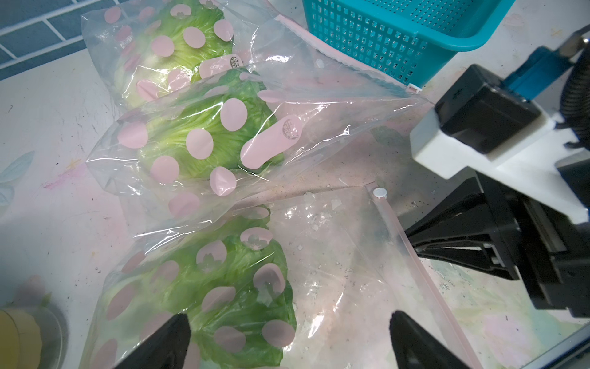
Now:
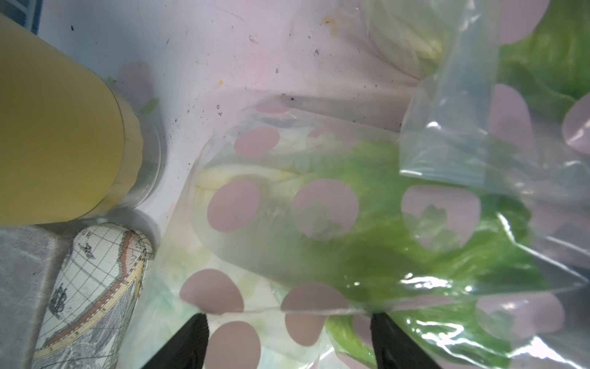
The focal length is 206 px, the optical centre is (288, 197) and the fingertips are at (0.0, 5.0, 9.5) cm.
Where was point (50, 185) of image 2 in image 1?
out of view
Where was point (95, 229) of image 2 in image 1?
out of view
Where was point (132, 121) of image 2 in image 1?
[25, 319]
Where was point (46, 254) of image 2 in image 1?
out of view
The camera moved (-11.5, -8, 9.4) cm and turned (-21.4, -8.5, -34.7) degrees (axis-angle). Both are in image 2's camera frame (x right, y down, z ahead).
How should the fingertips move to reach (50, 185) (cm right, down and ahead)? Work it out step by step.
Match in image 1: out of view, so can't triangulate
Estimated depth ≈ 11.3 cm
Right of the camera = (x - centre x) · depth / focal length = (50 - 288) · 11.3 / 206 = -13.1 cm
Down from the camera = (y - centre y) · depth / focal length = (185 - 197) · 11.3 / 206 = -0.7 cm
From the fingertips = (right, down, depth) - fingertips = (-13.1, -0.7, 11.3) - (0.0, 5.0, 9.5) = (-13.1, -5.7, 1.8) cm
Between the fingers? no
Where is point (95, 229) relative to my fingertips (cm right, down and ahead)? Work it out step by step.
Match in image 1: out of view, so can't triangulate
Estimated depth ≈ 16.6 cm
Right of the camera ≈ -15.6 cm
Down from the camera ≈ 2.4 cm
From the fingertips = (right, down, depth) - fingertips = (-15.6, 2.4, 16.6) - (0.0, 5.0, 9.5) = (-15.6, -2.6, 7.1) cm
Between the fingers? no
